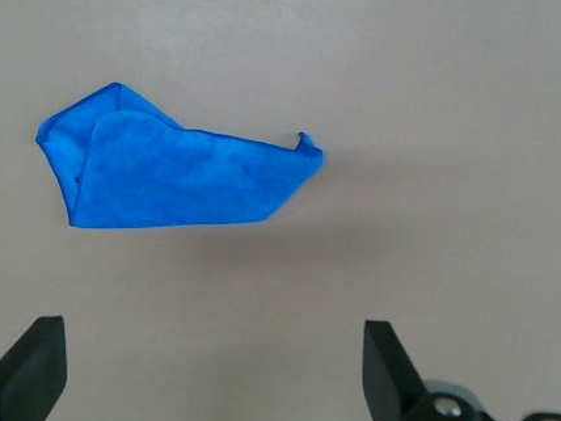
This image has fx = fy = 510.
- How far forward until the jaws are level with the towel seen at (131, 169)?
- 38.4 cm.
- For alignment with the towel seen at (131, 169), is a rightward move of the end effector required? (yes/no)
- No.
